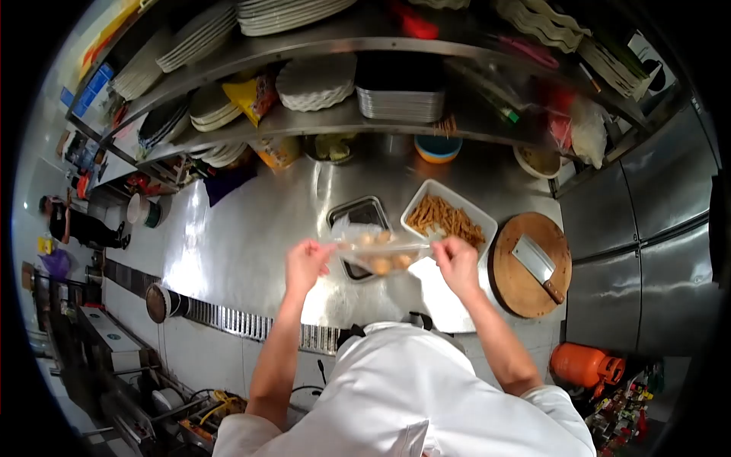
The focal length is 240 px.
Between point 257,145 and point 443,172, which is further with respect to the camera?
point 443,172

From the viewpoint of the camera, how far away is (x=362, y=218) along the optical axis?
771 mm

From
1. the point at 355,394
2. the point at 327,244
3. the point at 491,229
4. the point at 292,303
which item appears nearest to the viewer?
the point at 355,394

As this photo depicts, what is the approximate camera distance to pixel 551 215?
2.366 feet

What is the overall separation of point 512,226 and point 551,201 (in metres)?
0.28

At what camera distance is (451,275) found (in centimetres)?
42.4

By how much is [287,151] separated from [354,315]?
0.62 m

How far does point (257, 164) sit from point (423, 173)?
0.67 meters

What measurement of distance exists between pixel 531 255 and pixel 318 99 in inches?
31.29

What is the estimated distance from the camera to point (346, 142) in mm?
857

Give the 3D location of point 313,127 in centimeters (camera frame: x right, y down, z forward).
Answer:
(-14.2, -25.6, 53.8)

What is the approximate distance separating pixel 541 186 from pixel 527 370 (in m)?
0.76

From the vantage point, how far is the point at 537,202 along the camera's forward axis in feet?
2.49

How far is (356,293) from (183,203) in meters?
0.97

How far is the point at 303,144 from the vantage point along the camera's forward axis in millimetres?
823

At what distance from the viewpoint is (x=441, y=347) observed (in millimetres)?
409

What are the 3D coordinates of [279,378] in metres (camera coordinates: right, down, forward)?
(-0.169, 0.277, 0.350)

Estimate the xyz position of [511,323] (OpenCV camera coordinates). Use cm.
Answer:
(48.6, 32.2, 65.7)

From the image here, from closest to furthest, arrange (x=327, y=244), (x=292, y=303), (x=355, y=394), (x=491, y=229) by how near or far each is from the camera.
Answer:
(x=355, y=394)
(x=292, y=303)
(x=327, y=244)
(x=491, y=229)

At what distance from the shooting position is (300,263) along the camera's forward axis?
43.3cm

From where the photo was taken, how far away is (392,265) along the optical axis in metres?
0.54

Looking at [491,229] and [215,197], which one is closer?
[491,229]

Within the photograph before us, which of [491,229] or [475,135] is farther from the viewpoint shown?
[491,229]
